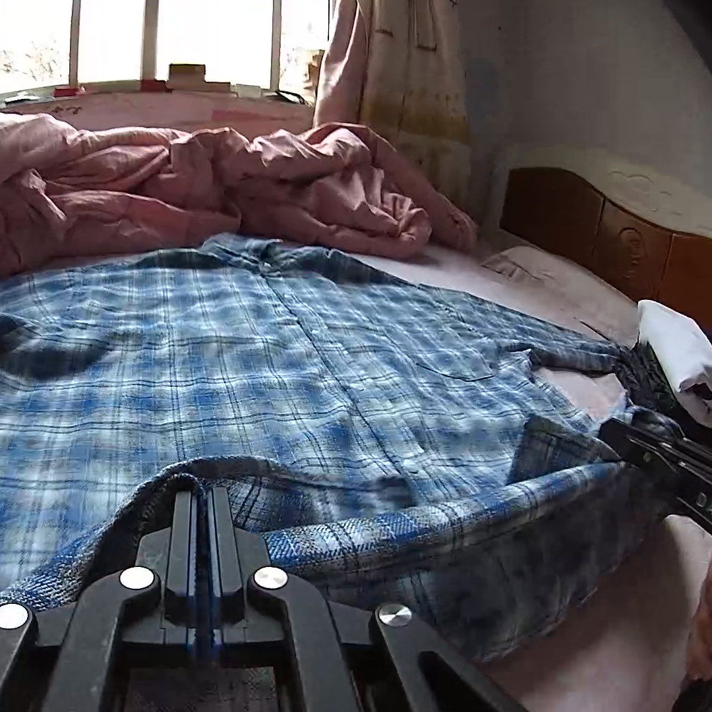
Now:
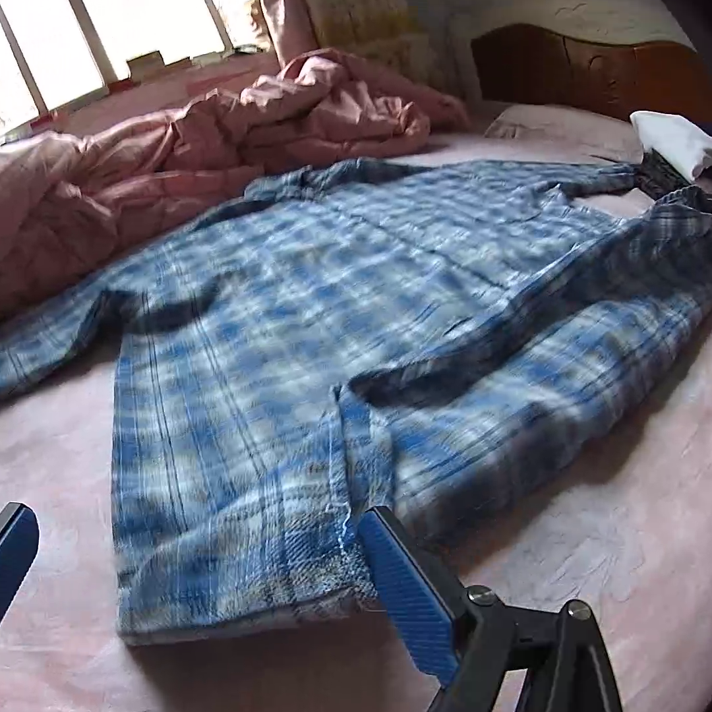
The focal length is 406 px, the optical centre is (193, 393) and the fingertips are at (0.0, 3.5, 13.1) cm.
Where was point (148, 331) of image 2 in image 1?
[19, 370]
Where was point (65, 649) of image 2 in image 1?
out of view
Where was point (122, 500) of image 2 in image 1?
out of view
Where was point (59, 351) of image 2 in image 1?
out of view
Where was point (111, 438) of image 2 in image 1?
out of view
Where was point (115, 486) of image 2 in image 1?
out of view
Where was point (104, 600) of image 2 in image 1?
out of view
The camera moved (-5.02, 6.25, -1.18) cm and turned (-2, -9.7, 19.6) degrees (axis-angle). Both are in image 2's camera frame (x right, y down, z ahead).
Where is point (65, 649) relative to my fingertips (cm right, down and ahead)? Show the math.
In image 1: out of view, so can't triangulate
Depth by eye ≈ 13.8 cm
Right of the camera ≈ -5.3 cm
Down from the camera ≈ 10.7 cm
Offset = (right, down, depth) - fingertips = (-5.3, 10.7, 13.8) - (0.0, 3.5, 13.1) = (-5.3, 7.2, 0.7) cm
If I closed now, would that point be between the fingertips? no
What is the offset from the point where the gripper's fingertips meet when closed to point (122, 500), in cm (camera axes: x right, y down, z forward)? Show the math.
In image 1: out of view, so can't triangulate
Depth by eye ≈ 19.1 cm
Right of the camera ≈ -3.5 cm
Down from the camera ≈ 5.2 cm
Offset = (right, down, depth) - fingertips = (-3.5, 5.2, 19.1) - (0.0, 3.5, 13.1) = (-3.5, 1.7, 6.0) cm
If I closed now, would that point be between the fingertips? no
